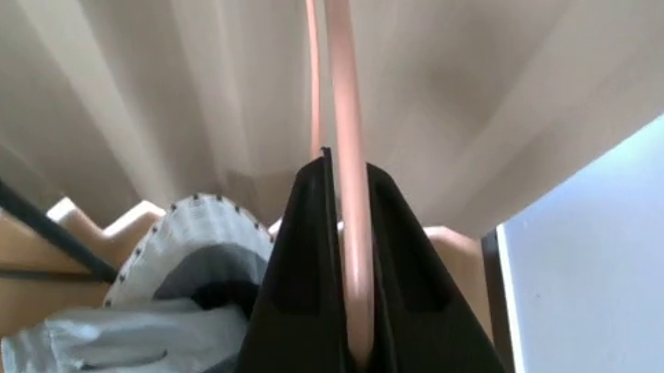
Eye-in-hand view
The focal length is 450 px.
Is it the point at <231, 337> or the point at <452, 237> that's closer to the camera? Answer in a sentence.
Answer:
Of the point at <452, 237> and the point at <231, 337>, the one nearer the lens is the point at <231, 337>.
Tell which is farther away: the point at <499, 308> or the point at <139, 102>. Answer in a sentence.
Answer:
Between the point at <499, 308> and the point at <139, 102>, the greater distance from the camera belongs to the point at <499, 308>.
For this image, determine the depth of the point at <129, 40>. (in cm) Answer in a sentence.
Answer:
The point at <129, 40> lies at roughly 51.4 cm from the camera.
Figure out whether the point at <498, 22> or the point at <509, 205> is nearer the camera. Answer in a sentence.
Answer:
Of the point at <509, 205> and the point at <498, 22>, the camera is closer to the point at <498, 22>.
